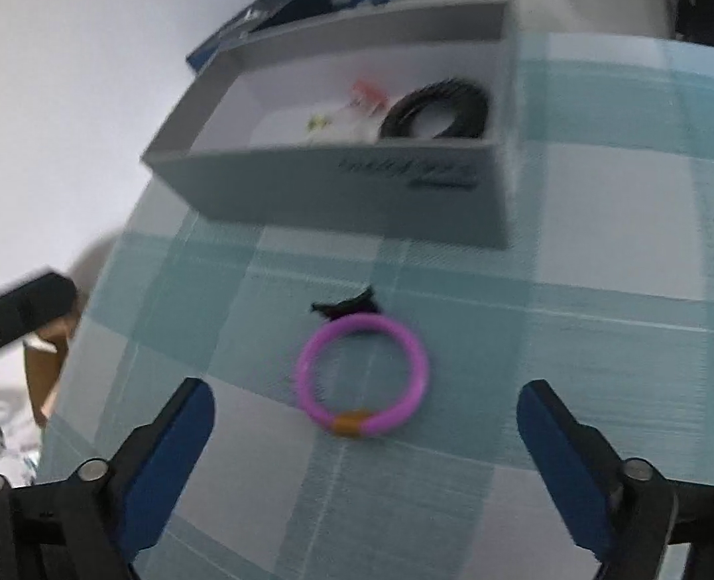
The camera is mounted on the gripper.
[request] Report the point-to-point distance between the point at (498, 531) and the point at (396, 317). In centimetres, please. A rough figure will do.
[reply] 9 centimeters
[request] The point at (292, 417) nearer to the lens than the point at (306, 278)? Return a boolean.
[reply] true
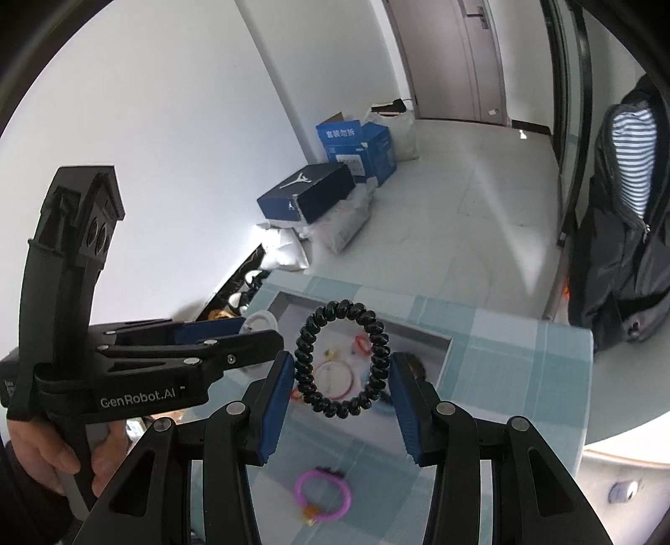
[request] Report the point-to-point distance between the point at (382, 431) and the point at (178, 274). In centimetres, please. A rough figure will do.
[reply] 94 centimeters
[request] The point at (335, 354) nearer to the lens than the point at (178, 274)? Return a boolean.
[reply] true
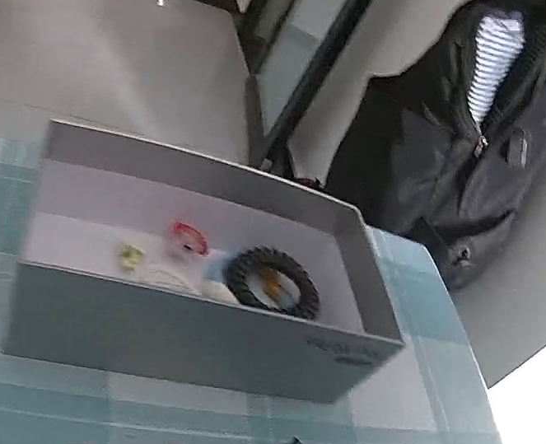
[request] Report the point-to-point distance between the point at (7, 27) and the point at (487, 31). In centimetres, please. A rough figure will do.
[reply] 137 centimeters
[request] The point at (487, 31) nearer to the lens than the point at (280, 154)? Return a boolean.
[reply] true
